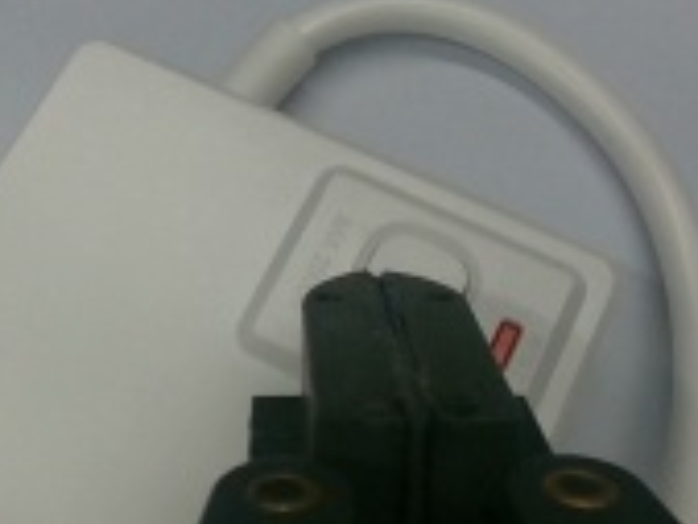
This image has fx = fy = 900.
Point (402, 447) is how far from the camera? 0.076 metres
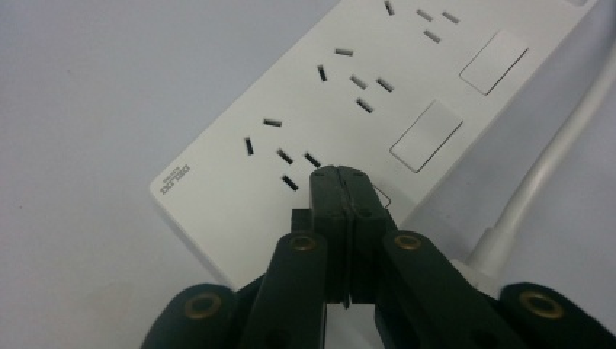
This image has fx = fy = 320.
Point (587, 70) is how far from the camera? 0.150 metres
